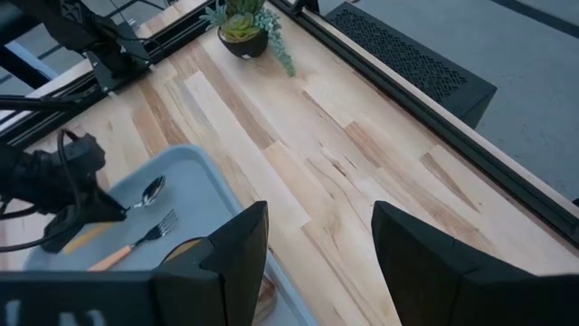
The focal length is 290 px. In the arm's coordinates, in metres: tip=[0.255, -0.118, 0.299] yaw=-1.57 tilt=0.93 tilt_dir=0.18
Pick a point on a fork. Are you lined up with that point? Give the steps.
Fork: pixel (161, 229)
Where the gripper would land if lowered vertically: (358, 305)
Error right in the image ≈ -0.302 m
Error up in the image ≈ 0.117 m
Image right, in the arm's axes = (cos(yaw), sin(yaw)) = (cos(-1.57), sin(-1.57)) = (0.001, -1.000)
Image up, in the arm's axes = (-sin(yaw), cos(yaw)) = (1.000, 0.001)
Move = error right * image right + error up * image up = -0.302 * (0.001, -1.000) + 0.117 * (1.000, 0.001) = (0.117, 0.302) m
Goal = tip + move = (0.255, -0.118) + (0.117, 0.302) = (0.372, 0.184) m
Length of the move = sqrt(0.117^2 + 0.302^2) = 0.324 m
Lined up (within 0.02 m)? 0.324 >= 0.02, so no
